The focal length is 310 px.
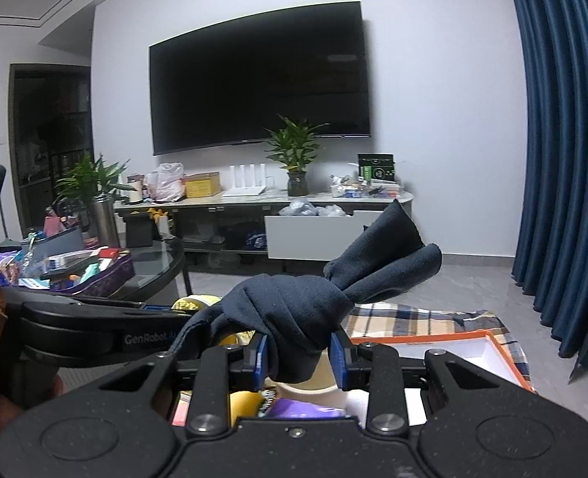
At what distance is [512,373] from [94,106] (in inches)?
115.28

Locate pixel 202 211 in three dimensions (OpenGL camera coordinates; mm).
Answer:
(-508, 158, -1671)

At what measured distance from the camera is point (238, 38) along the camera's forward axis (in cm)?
155.7

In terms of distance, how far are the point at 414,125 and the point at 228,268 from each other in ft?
4.417

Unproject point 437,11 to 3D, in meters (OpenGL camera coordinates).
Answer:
(0.788, 1.282, -1.246)

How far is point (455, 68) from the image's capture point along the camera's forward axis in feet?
4.388

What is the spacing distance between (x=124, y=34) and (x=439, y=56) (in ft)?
7.393

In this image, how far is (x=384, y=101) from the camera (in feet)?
5.013

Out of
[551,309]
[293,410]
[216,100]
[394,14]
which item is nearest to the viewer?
[293,410]

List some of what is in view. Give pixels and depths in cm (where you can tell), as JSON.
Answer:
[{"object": "round glass table", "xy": [157, 266]}, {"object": "orange-rimmed white box", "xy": [479, 349], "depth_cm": 39.6}, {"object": "full purple tray", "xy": [103, 274], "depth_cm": 56.0}]

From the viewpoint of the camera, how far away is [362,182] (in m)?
1.562

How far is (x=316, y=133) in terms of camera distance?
162.6 centimetres

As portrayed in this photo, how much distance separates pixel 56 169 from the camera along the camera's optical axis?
2751mm

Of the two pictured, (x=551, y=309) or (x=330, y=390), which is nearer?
(x=330, y=390)

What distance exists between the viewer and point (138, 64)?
183.2cm

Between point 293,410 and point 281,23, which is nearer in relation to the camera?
point 293,410

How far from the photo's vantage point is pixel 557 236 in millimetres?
986

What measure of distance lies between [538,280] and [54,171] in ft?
14.432
